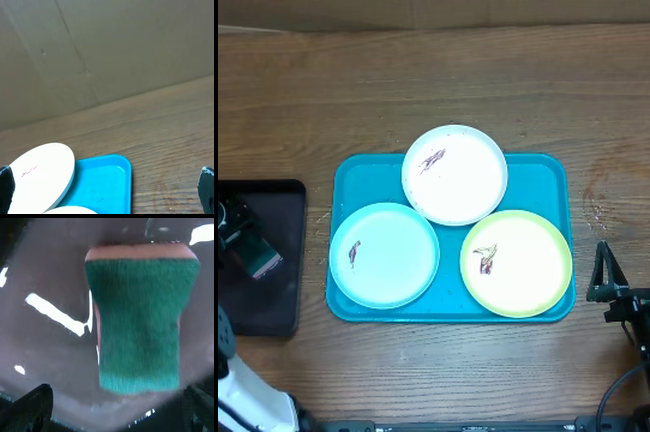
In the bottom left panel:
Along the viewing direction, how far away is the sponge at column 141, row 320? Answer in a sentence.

The sponge at column 141, row 320 lies at roughly 4.2 in from the camera.

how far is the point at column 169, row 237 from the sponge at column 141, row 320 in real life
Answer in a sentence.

The 3D distance between the sponge at column 141, row 320 and the point at column 169, row 237 comes to 1.9 in.

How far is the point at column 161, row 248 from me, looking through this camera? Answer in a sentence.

The point at column 161, row 248 has a depth from the camera of 3.9 in.

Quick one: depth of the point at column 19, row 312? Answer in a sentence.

Relative to the camera, the point at column 19, row 312 sits at a depth of 5.4 in.

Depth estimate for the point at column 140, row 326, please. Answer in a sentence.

The z-distance from the camera to the point at column 140, row 326 is 4.3 in.

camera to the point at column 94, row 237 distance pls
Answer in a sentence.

In camera coordinates, the point at column 94, row 237 has a depth of 4.3 in.

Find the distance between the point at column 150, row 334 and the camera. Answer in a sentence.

In camera coordinates, the point at column 150, row 334 has a depth of 4.3 in.

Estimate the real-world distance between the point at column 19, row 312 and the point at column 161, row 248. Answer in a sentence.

distance from the point at column 19, row 312 to the point at column 161, row 248 is roughly 4.0 in

